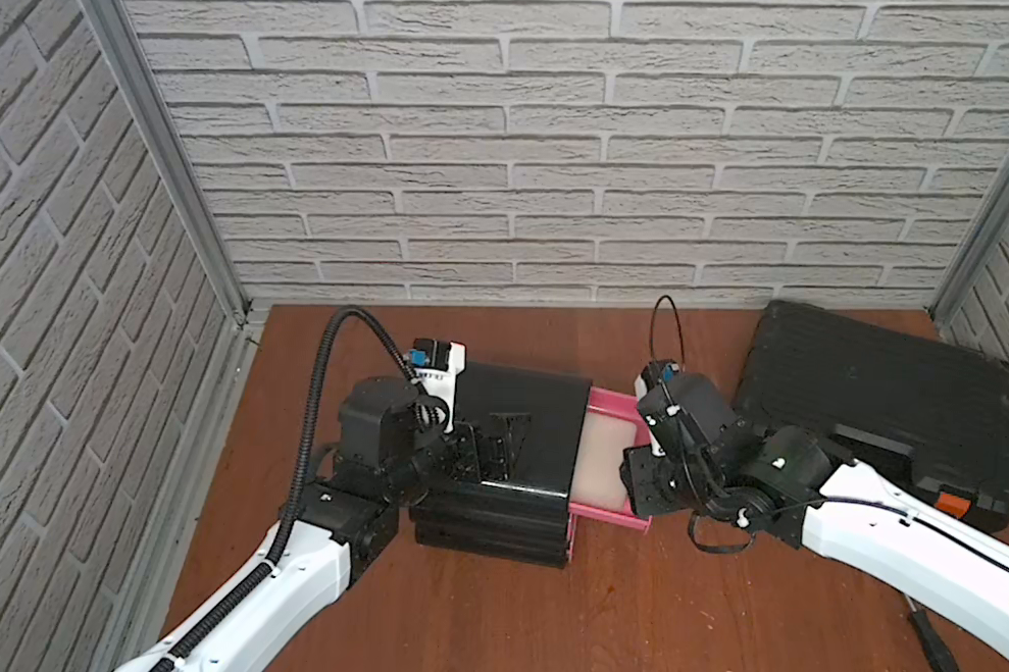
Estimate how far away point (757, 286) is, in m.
1.250
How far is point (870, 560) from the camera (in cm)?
51.5
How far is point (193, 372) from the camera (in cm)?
113.9
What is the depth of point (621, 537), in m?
0.968
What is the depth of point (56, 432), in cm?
82.0
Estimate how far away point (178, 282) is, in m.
1.097
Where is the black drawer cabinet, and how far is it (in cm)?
(517, 510), 81.2 cm
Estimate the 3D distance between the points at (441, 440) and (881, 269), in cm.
86.1
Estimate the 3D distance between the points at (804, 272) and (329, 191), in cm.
76.8
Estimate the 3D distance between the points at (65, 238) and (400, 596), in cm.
56.5
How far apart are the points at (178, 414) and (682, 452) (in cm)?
82.0
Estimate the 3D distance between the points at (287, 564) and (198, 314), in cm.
75.1
